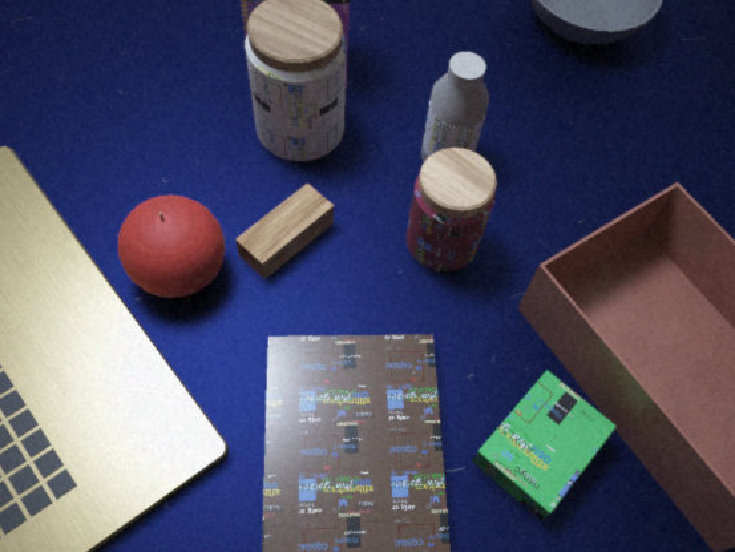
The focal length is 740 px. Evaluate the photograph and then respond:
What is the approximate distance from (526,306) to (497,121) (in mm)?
214

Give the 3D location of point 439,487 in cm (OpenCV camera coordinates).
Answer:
(5.3, 15.6, 53.6)

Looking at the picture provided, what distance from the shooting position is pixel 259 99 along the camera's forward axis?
2.089 ft

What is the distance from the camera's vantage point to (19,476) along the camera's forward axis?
53.4 cm

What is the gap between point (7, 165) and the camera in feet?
2.173

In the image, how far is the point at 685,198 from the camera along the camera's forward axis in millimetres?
609

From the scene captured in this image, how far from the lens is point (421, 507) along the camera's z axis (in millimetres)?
528

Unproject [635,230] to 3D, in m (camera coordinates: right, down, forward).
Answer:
(0.241, -0.041, 0.651)

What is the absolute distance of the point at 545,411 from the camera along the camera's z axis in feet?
1.830

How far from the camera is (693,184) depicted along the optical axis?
0.707m

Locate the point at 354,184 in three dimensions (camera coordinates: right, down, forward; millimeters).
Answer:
(-12, -85, 686)

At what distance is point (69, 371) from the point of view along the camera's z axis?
574mm

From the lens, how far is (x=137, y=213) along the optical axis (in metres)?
0.577
